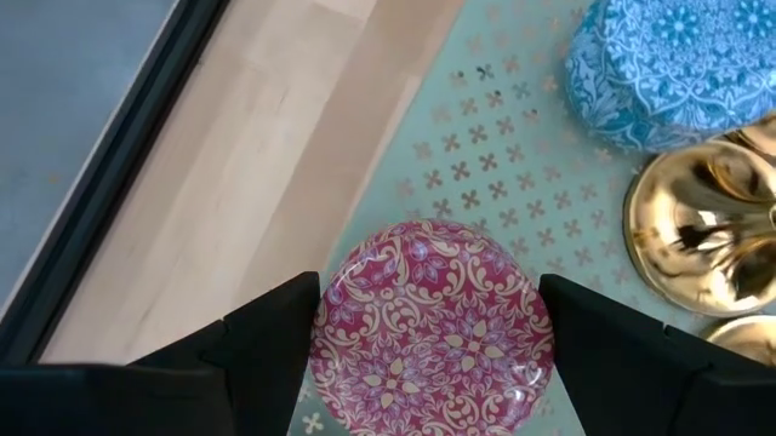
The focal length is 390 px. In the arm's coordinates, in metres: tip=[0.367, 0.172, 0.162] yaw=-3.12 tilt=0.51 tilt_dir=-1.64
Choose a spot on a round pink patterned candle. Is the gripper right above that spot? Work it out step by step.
Round pink patterned candle: at (432, 321)
Going straight down, the gripper lands at: (427, 290)
Error right in the image ≈ -0.001 m
Error up in the image ≈ -0.007 m
Image right, in the arm's axes = (cos(yaw), sin(yaw)) = (cos(-3.12), sin(-3.12)) = (-1.000, -0.022)
Image up, in the arm's axes = (-sin(yaw), cos(yaw)) = (0.022, -1.000)
Move = error right × image right + error up × image up = -0.001 × (-1.000, -0.022) + (-0.007) × (0.022, -1.000) = (0.001, 0.007) m
Goal = tip + move = (0.367, 0.172) + (0.001, 0.007) = (0.368, 0.179) m
Distance to move = √(0.001² + 0.007²) = 0.007 m
Lined up (within 0.02 m)? 0.007 < 0.02, so yes
